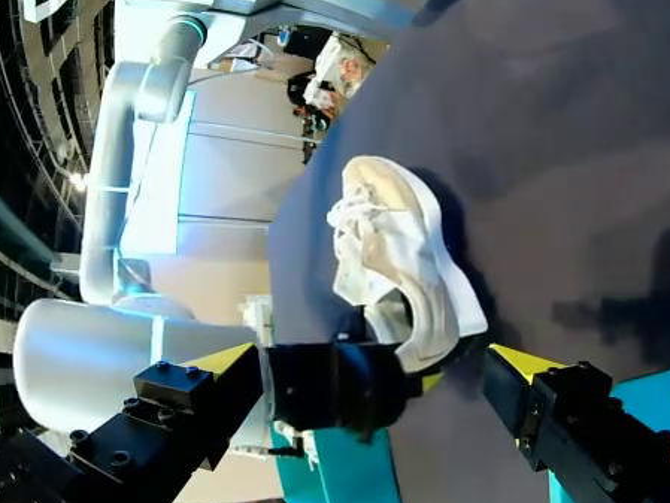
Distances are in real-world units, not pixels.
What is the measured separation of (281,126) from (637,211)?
9.703 feet

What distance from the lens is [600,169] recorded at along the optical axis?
0.21 m

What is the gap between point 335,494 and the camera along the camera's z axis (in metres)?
0.42

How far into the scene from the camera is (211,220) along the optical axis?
89.09 inches

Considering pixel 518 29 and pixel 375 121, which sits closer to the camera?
pixel 518 29

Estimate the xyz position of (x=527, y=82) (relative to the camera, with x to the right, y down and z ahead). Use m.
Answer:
(0.217, -0.194, 0.275)

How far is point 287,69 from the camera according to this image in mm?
2767

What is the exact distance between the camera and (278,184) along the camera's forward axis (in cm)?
264.4

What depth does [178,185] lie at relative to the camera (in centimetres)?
178.4

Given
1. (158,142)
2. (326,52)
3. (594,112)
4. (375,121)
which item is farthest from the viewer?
(326,52)

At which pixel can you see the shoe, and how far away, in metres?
[399, 260], 0.313 metres

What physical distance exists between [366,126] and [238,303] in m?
2.01

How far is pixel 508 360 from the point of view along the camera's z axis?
7.8 cm

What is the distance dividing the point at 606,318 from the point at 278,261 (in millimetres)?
1016

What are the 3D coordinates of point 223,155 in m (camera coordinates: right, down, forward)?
(-0.965, -0.787, 2.476)

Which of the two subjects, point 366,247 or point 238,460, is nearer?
point 366,247

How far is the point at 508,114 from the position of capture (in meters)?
0.30

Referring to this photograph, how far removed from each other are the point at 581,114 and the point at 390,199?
236 millimetres
